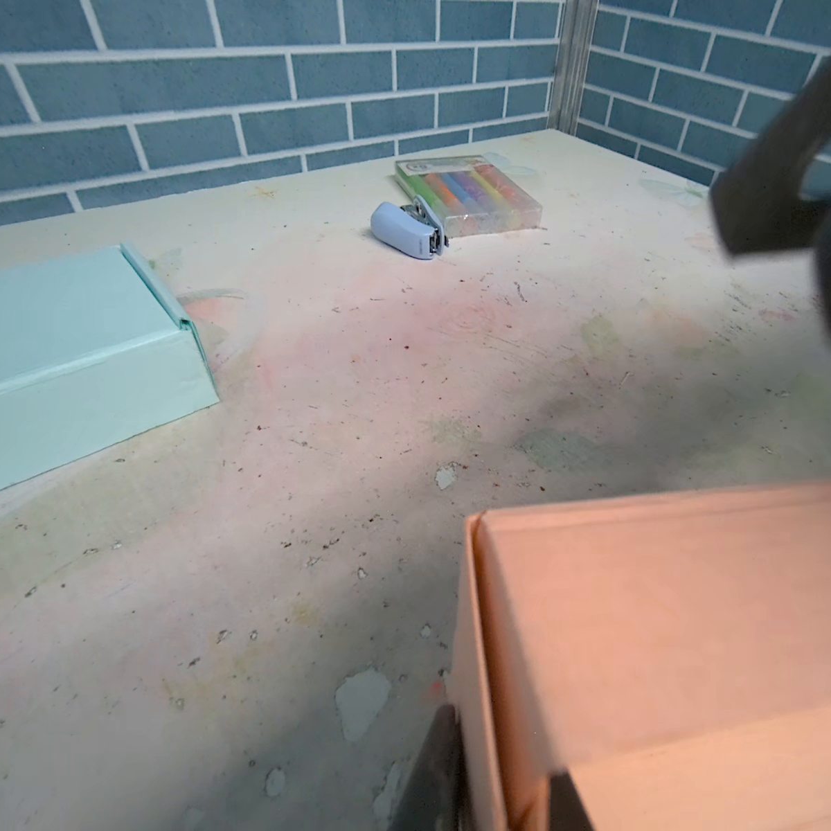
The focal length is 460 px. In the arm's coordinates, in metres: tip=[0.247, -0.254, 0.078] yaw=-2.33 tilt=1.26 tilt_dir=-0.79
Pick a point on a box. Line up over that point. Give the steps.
Box: at (6, 370)
Going straight down, the gripper lands at: (480, 724)
Error right in the image ≈ -0.198 m
Error up in the image ≈ 0.135 m
Image right, in the arm's axes = (cos(yaw), sin(yaw)) = (cos(-2.33), sin(-2.33)) = (-0.688, -0.725)
Image up, in the arm's axes = (-sin(yaw), cos(yaw)) = (0.725, -0.688)
Move = error right * image right + error up * image up = -0.198 * (-0.688, -0.725) + 0.135 * (0.725, -0.688) = (0.234, 0.051) m
Target = tip + move = (0.247, -0.254) + (0.234, 0.051) = (0.481, -0.203) m
Distance to move = sqrt(0.234^2 + 0.051^2) = 0.239 m
Lined up already (within 0.02 m)? 0.239 >= 0.02, so no
